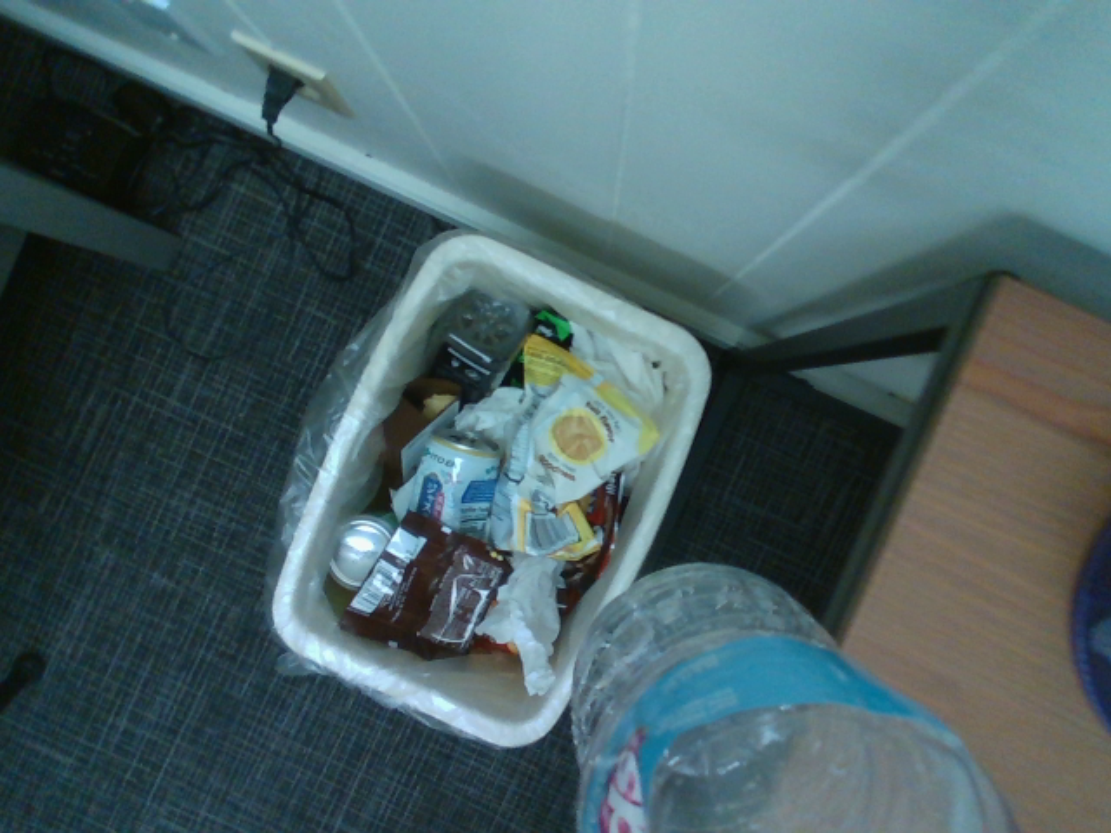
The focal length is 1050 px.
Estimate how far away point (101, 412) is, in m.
1.100
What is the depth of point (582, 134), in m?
0.544
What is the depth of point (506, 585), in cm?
78.6
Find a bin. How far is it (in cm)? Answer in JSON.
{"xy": [473, 695], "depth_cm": 74.0}
